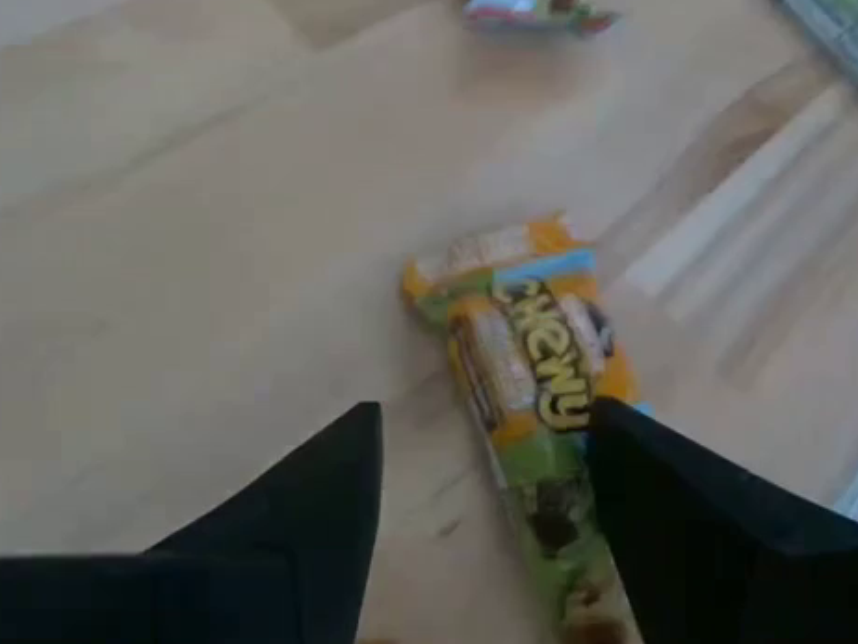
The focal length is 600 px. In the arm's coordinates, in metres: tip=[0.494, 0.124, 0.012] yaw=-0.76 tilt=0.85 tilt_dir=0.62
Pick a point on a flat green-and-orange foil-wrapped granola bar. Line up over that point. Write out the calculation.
Flat green-and-orange foil-wrapped granola bar: at (530, 403)
Where the gripper would land: (481, 430)
Gap right in the image ≈ 0.008 m
Gap up in the image ≈ 0.003 m
Image right, in the arm's axes = (cos(yaw), sin(yaw)) = (cos(-0.76), sin(-0.76)) = (0.725, -0.689)
Image up, in the arm's axes = (-sin(yaw), cos(yaw)) = (0.689, 0.725)
Move = gap right × image right + gap up × image up = 0.008 × (0.725, -0.689) + 0.003 × (0.689, 0.725) = (0.008, -0.003) m
Target = tip + move = (0.494, 0.124) + (0.008, -0.003) = (0.502, 0.121) m
Distance to move = √(0.008² + (-0.003)²) = 0.009 m
Lined up to begin with (within 0.02 m)? 0.009 < 0.02, so yes
